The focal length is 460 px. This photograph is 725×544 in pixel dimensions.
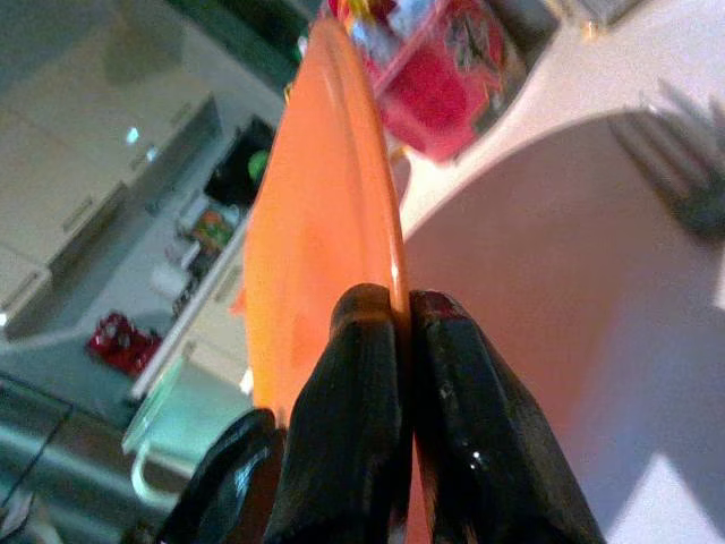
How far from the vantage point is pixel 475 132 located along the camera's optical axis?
12.48 inches

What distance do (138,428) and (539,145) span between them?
0.329 m

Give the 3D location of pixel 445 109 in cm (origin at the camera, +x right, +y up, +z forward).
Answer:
(5.8, 10.7, 31.0)

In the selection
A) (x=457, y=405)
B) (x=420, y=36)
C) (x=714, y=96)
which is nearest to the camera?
(x=457, y=405)

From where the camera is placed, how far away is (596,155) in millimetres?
193

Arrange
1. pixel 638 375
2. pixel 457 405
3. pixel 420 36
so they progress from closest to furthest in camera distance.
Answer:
pixel 457 405 → pixel 638 375 → pixel 420 36

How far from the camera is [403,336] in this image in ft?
0.263

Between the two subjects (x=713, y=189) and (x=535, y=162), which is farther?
(x=535, y=162)

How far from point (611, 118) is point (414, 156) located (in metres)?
0.248

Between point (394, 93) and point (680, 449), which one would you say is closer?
point (680, 449)

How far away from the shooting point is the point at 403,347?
7.9cm

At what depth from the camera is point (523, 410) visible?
63 mm

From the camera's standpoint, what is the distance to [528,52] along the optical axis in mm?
320

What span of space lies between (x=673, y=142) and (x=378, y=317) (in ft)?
0.466

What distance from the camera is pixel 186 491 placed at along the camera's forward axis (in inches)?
8.14

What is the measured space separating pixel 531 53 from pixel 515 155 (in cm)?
10.7

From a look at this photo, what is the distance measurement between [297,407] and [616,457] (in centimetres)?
9.1

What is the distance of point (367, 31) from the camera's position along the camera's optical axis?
0.401 metres

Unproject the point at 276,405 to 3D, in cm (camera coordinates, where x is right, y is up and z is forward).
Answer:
(-4.5, -7.4, 24.6)

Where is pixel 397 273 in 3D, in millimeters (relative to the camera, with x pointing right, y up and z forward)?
(7, -1, 86)

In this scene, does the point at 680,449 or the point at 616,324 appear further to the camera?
the point at 616,324

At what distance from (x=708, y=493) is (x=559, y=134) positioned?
0.181m

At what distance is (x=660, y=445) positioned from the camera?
0.108 metres
